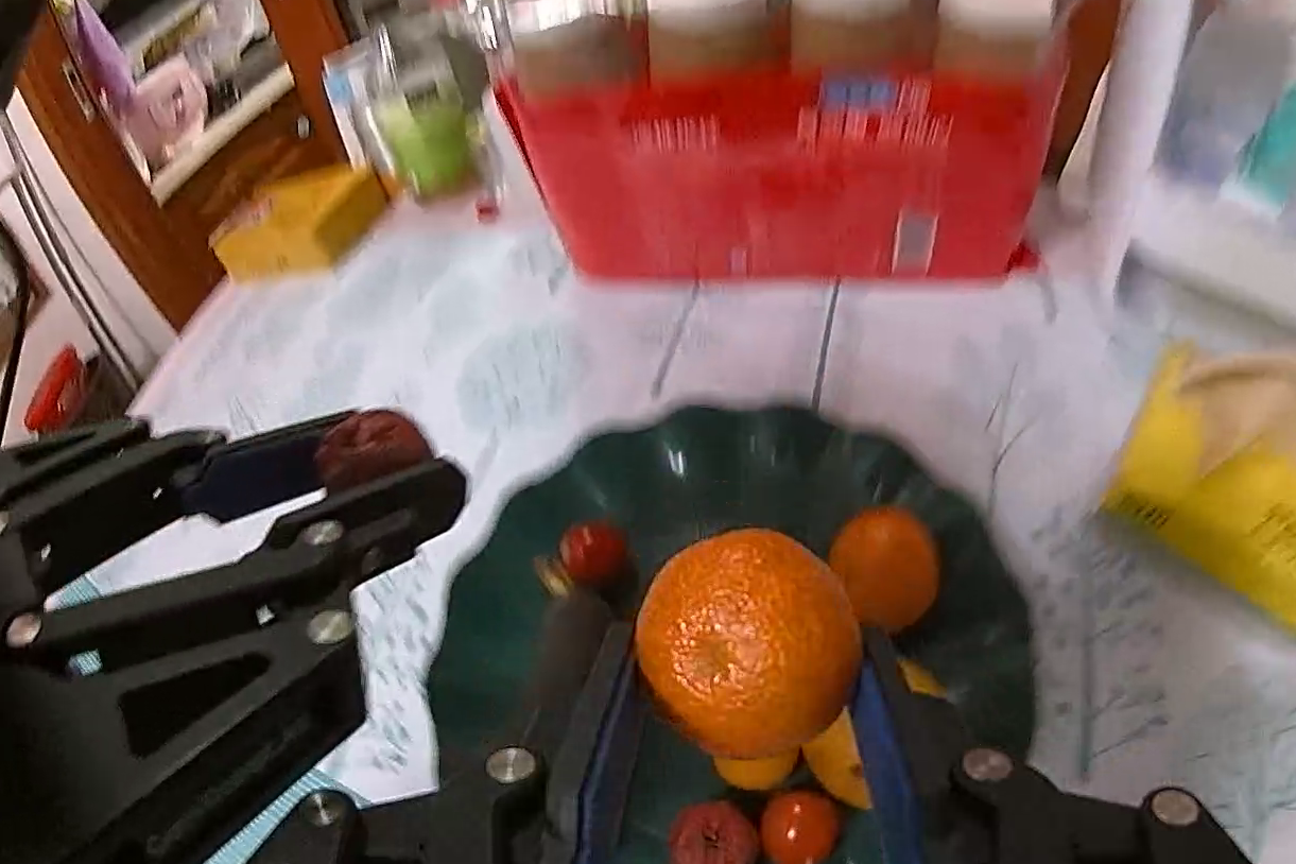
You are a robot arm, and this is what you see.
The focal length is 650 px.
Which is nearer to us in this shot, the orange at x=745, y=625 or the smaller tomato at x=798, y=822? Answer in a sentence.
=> For the orange at x=745, y=625 versus the smaller tomato at x=798, y=822, closer to the camera is the orange.
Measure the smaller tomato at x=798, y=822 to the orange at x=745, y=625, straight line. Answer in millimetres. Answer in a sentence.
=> From the smaller tomato at x=798, y=822 to the orange at x=745, y=625 it is 132 mm.
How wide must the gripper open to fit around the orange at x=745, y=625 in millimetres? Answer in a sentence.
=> To fit around the orange at x=745, y=625, the fingers should spread 37 mm.
